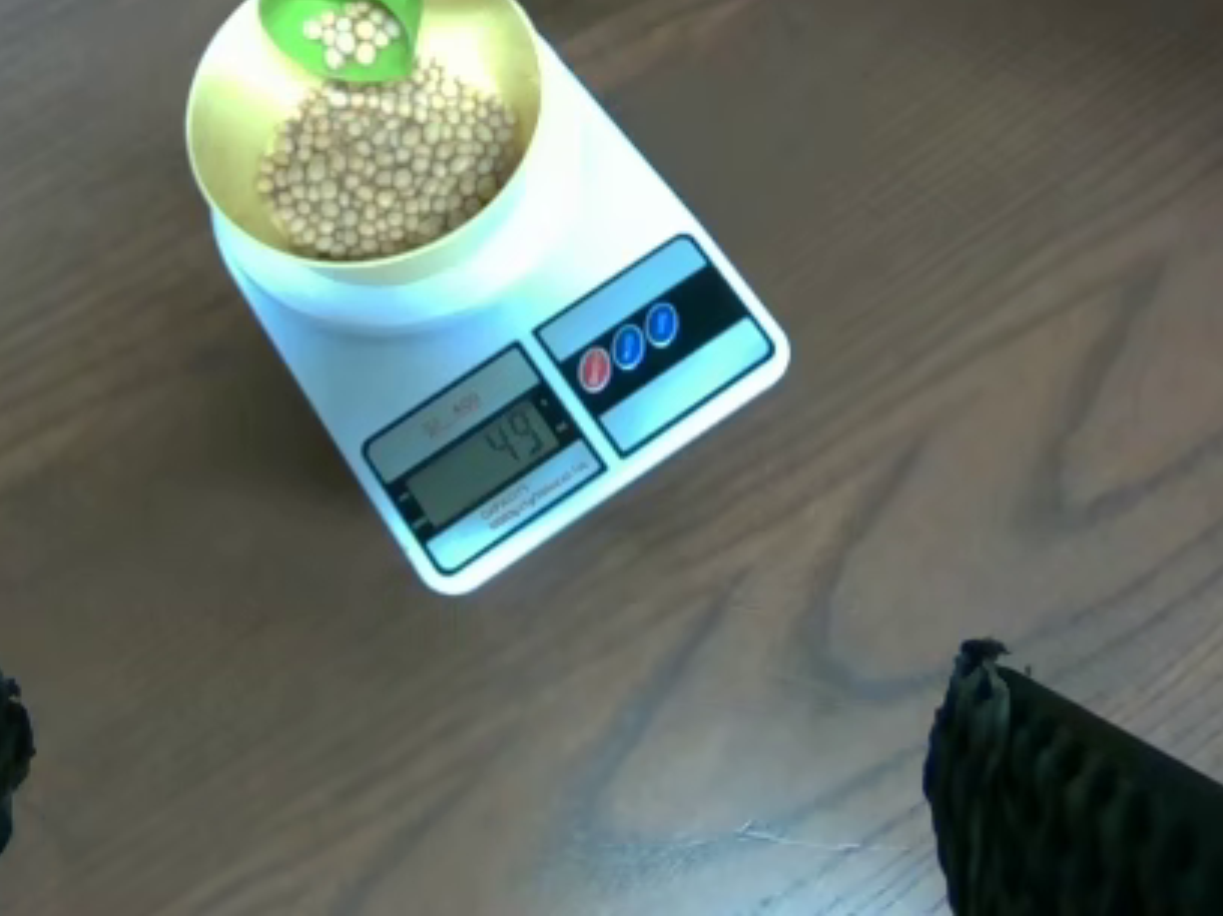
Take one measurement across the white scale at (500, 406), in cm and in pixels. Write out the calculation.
Physical size ≈ 15.2 cm
Edges: (322, 421), (675, 192)
Size in the image = √((675 − 322)² + (421 − 192)²) = 421 px
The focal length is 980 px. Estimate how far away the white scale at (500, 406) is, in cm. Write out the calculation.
Depth = focal length × physical size / size in the image = 980 × 15.2 / 421 = 35.4 cm
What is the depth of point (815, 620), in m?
0.325
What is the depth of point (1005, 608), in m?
0.319
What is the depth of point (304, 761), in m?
0.330
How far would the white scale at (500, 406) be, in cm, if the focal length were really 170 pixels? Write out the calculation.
Depth = focal length × physical size / size in the image = 170 × 15.2 / 421 = 6.1 cm
